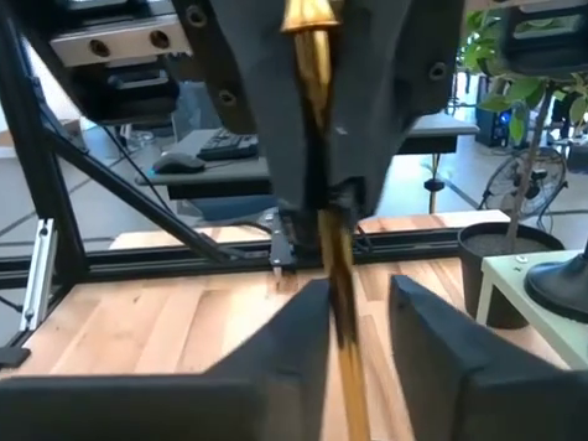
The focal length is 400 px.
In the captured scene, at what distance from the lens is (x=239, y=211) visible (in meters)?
0.98

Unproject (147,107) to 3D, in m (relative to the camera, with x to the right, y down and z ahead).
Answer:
(-0.051, -0.040, 0.145)

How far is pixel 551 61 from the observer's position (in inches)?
4.80

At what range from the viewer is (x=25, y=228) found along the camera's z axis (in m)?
3.14

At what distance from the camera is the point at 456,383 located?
0.215 ft

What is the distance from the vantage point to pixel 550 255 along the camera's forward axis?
0.32 m

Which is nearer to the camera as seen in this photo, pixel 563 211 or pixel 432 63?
pixel 432 63

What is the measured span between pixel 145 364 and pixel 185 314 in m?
0.10

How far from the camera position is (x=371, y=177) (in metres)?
0.09

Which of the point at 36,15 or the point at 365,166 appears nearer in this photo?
the point at 365,166

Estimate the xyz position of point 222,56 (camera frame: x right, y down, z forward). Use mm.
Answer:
(-17, -40, 99)

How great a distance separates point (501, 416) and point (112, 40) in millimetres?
135

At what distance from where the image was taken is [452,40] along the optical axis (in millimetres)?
99

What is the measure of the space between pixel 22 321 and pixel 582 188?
152.41 inches

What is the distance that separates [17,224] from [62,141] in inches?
124.61

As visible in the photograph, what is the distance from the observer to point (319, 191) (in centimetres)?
8.5

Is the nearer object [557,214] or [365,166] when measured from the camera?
[365,166]

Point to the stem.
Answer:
(338, 283)
